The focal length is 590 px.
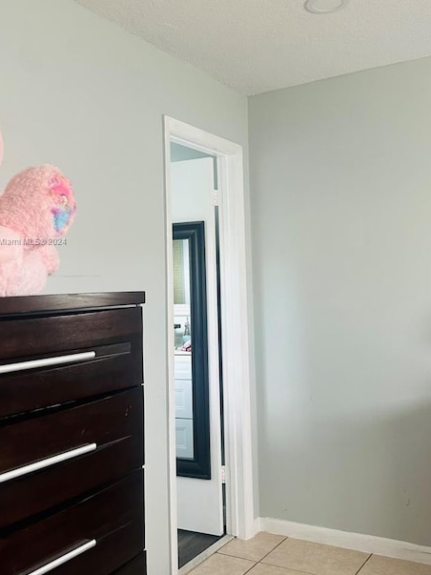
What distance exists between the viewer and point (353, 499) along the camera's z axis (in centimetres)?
317

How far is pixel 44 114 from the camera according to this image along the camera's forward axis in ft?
7.06

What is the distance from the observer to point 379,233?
10.1 ft

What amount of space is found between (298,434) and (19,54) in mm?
2368

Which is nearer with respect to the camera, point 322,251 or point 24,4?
point 24,4

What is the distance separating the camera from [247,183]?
11.3 feet

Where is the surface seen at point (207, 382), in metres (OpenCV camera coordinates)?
(-0.04, 0.54, 3.42)

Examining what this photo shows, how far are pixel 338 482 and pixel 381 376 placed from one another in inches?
24.7

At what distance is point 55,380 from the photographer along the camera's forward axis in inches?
57.1

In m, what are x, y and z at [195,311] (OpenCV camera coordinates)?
(-0.11, 0.13, 3.43)

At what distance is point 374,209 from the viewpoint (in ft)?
10.1

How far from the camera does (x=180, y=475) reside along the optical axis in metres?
3.49

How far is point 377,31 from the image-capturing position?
102 inches

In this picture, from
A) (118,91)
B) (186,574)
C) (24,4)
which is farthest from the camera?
(186,574)

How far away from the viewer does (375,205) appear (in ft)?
10.1

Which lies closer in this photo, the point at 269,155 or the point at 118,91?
the point at 118,91

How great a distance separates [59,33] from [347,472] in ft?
8.27

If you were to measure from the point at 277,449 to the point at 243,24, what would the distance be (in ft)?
7.43

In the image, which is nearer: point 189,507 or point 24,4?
point 24,4

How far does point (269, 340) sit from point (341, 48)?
5.37 feet

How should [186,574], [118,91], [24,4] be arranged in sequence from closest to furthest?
1. [24,4]
2. [118,91]
3. [186,574]

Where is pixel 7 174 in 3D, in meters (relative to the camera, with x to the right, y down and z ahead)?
(-0.70, -0.38, 2.01)

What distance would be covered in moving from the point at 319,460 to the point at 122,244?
5.43 feet
